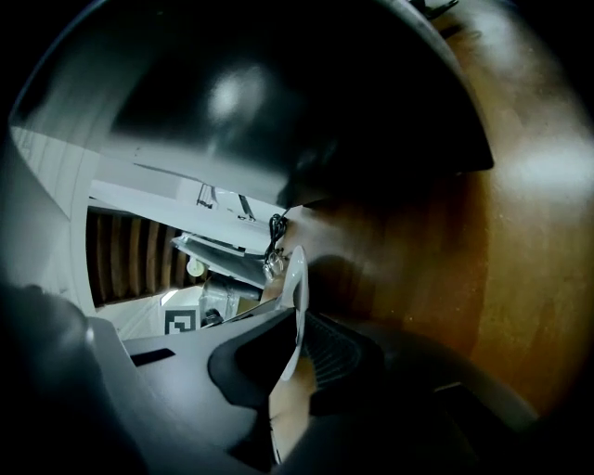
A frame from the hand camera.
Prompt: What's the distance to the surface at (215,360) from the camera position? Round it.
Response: Around 4 centimeters.

